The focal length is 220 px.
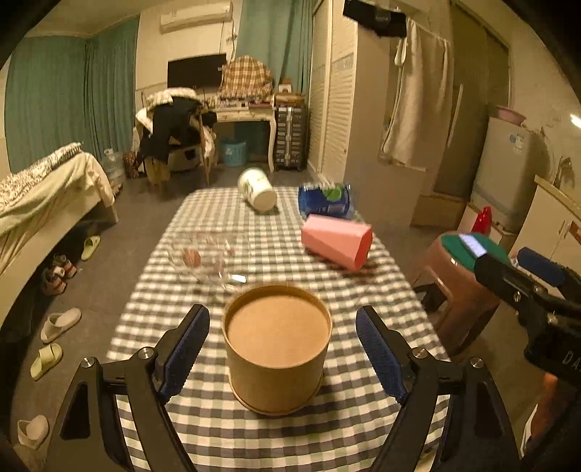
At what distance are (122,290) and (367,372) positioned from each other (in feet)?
3.683

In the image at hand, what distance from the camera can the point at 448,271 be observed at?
45.0 cm

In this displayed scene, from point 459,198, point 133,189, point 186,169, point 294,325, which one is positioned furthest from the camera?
point 186,169

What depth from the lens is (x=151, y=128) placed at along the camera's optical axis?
126.3cm

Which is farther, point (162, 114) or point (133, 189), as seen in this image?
point (133, 189)

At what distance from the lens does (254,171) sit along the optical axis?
471 mm

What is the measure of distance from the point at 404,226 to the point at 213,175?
186.2 cm

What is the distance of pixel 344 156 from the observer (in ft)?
4.244

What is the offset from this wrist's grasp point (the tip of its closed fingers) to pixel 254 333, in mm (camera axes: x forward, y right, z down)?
(9, -18, 21)

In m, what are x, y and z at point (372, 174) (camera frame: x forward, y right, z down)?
(1.253, 0.552, -0.456)

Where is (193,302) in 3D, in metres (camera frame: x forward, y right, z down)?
(0.255, -0.110, 0.067)

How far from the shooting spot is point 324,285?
0.956ft

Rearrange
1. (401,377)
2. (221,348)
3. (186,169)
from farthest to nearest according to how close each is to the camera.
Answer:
(186,169) → (221,348) → (401,377)

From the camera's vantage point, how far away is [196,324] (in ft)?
0.297

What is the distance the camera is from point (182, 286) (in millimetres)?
277

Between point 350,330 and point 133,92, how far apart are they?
11.351ft

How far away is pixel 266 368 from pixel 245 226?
0.318 meters

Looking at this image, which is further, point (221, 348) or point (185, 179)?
point (185, 179)

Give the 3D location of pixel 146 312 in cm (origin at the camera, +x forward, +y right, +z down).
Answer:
(23.4, -16.9, 7.9)

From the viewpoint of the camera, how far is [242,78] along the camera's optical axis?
1919 millimetres

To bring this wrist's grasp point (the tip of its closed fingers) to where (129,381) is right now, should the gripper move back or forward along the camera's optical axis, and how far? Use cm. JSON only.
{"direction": "back", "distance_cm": 8.0}

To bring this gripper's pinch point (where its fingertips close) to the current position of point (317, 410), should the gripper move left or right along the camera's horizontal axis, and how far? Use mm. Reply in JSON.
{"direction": "right", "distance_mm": 31}

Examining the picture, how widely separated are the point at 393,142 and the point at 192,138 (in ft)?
5.005

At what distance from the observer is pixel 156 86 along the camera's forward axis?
76.02 inches

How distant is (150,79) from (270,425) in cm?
333.0

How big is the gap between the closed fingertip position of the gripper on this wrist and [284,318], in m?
0.025

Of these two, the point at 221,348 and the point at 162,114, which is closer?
the point at 221,348
